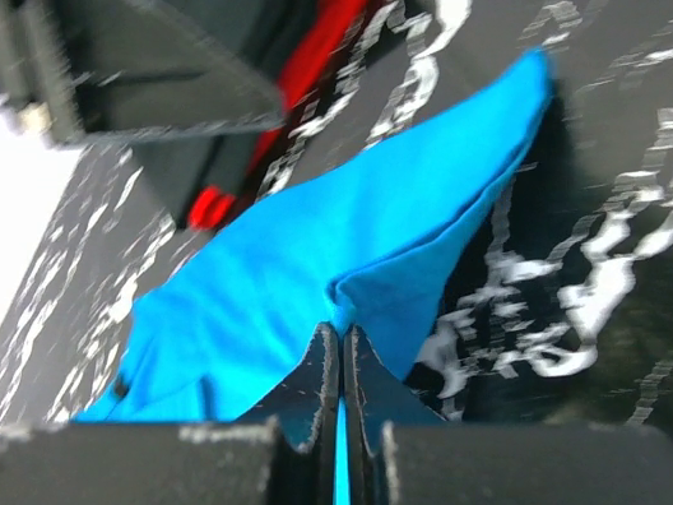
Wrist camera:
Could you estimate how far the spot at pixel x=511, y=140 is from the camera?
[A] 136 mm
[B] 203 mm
[B] 203 mm
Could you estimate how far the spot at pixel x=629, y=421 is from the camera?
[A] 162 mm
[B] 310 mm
[A] 162 mm
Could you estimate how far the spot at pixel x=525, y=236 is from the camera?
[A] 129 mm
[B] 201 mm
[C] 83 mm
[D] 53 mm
[B] 201 mm
